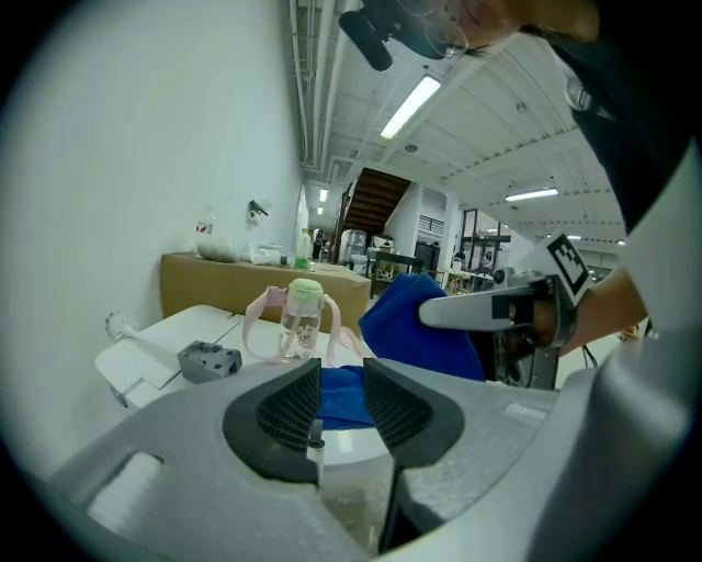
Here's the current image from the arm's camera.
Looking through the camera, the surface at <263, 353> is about 34.5 cm away.
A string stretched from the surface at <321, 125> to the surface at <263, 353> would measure 295.2 cm.
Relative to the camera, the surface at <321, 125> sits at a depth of 196.5 cm.
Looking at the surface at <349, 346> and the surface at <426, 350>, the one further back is the surface at <349, 346>.
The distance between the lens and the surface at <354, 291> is 57.6 cm.
